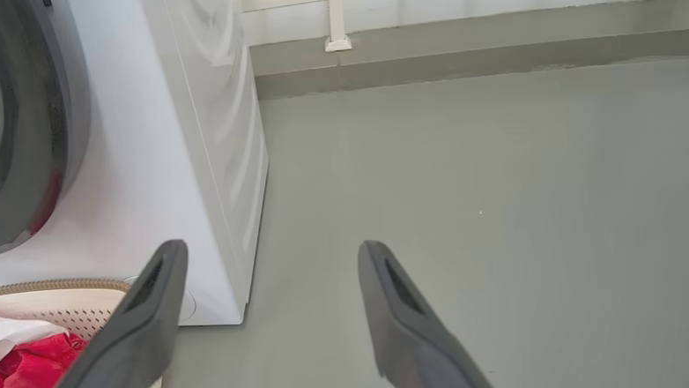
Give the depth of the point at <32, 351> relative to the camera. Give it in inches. 19.4in
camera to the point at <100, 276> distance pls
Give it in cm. 56.4cm
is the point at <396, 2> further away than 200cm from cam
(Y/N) N
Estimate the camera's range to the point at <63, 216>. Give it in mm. 496mm
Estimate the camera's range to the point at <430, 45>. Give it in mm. 1416mm
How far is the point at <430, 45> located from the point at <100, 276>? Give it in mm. 1189mm
